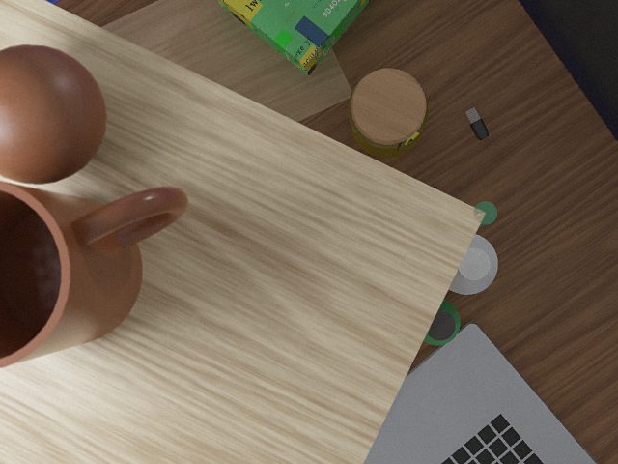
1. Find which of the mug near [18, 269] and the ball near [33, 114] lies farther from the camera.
the mug
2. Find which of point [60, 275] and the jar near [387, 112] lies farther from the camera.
the jar near [387, 112]
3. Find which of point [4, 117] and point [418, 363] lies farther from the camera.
point [418, 363]
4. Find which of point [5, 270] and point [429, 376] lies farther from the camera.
point [429, 376]
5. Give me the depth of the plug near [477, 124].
935 millimeters
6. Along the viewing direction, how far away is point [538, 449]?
917 millimeters
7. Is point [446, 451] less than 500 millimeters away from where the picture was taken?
nope
